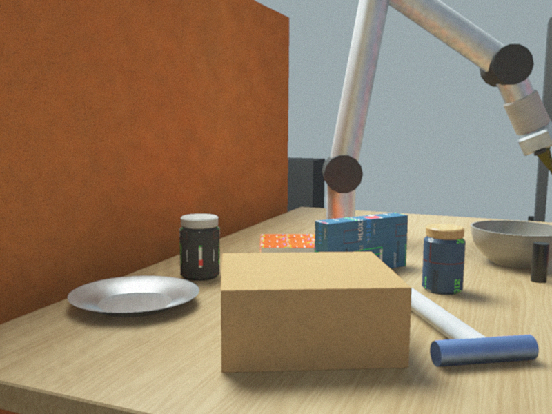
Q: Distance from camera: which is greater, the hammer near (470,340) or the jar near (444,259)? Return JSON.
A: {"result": "jar"}
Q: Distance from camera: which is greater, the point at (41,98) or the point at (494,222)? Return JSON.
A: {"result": "point at (494,222)"}
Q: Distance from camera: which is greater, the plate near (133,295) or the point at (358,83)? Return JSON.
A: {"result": "point at (358,83)"}
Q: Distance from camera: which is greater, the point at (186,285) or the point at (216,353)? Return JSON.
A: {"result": "point at (186,285)"}
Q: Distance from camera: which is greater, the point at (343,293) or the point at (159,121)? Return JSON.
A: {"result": "point at (159,121)"}
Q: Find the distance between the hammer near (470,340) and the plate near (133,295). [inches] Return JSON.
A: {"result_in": 18.3}
